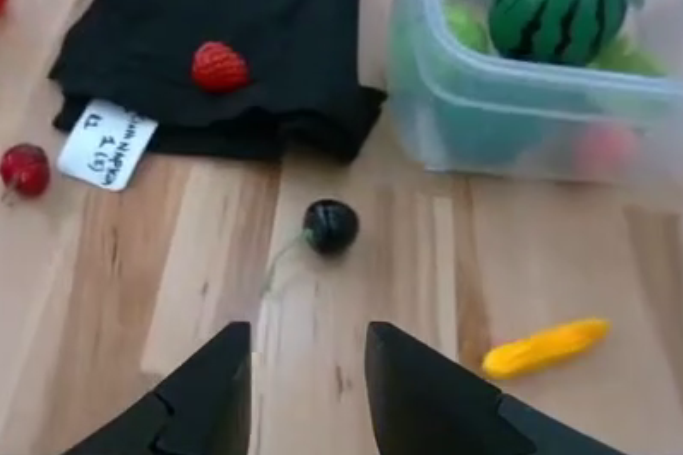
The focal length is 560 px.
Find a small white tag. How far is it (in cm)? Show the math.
Position in the image: (113, 130)
Edges: (74, 129), (138, 162)
Span in the image = √((138 − 74)² + (162 − 129)²) = 72 px
Actual span ≈ 3.5 cm
Distance from the camera = focal length × actual span / span in the image = 560 × 3.5 / 72 = 27.2 cm
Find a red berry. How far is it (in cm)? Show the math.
Position in the image: (219, 67)
Edges: (192, 66), (247, 66)
Span in the image = 247 − 192 = 55 px
Actual span ≈ 2.8 cm
Distance from the camera = focal length × actual span / span in the image = 560 × 2.8 / 55 = 28.5 cm
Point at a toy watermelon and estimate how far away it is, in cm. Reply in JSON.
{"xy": [558, 9], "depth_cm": 24.8}
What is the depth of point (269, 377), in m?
0.228
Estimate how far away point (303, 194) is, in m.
0.272
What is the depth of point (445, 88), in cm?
22.7
